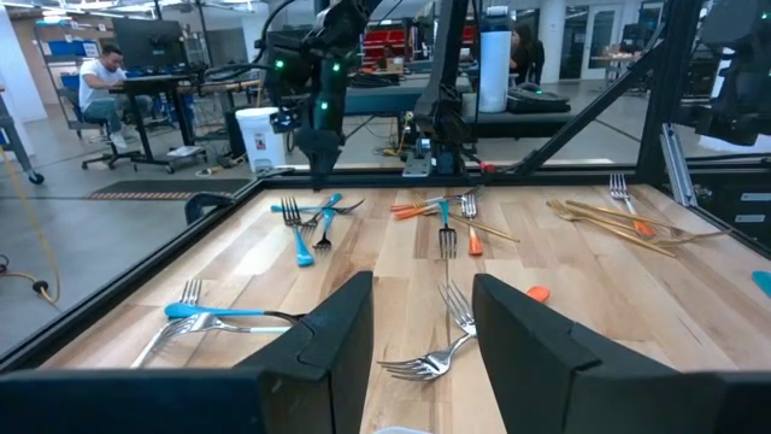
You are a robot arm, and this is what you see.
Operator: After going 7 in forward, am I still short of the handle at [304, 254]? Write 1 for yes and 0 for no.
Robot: 1
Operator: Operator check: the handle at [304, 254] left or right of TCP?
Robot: left
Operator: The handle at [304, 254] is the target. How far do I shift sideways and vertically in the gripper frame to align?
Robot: left 4.7 in, then down 6.2 in
